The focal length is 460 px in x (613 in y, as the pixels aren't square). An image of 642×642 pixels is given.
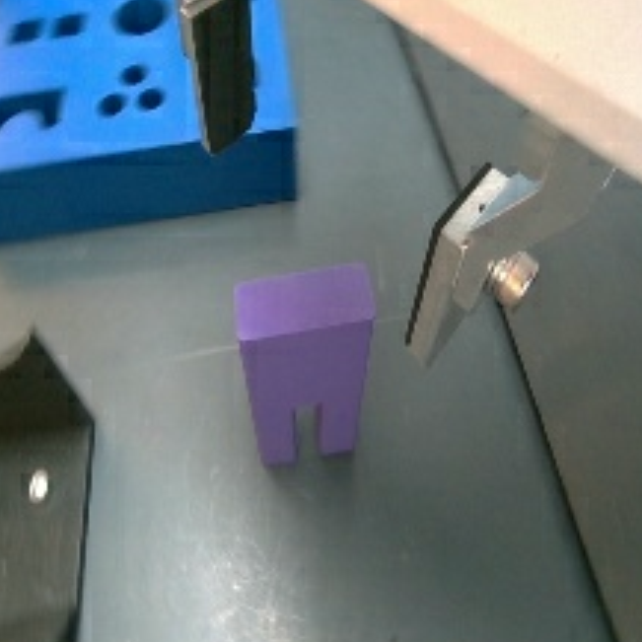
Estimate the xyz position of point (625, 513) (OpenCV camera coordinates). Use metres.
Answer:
(0.143, 0.068, 0.224)

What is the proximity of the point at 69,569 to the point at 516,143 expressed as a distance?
1.056 feet

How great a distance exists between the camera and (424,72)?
1.271ft

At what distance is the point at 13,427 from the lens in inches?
9.39

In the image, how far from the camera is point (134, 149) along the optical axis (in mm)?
283

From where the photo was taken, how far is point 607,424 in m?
0.24

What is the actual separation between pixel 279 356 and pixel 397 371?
0.384 ft

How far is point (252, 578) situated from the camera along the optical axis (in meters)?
0.23

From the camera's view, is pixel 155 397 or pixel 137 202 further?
pixel 137 202

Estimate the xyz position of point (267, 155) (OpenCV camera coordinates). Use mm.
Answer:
(-36, -83, 305)

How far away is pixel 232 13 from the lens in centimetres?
12.8

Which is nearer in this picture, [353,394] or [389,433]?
[353,394]

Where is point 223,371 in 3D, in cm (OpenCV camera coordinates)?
(-5.9, 2.3, 27.7)

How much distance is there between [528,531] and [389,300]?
0.12m

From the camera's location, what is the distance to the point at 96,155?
28.1cm

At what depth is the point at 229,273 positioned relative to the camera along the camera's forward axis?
30.7 centimetres

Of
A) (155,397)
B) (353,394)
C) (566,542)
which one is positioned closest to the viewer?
(353,394)

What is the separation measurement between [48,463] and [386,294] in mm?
212

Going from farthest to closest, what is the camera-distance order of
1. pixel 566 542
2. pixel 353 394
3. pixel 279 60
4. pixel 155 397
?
pixel 279 60 → pixel 155 397 → pixel 566 542 → pixel 353 394

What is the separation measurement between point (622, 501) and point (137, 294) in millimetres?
284

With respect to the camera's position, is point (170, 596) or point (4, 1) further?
point (4, 1)

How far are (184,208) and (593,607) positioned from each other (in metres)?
0.29

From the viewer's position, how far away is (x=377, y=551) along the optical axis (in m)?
0.24
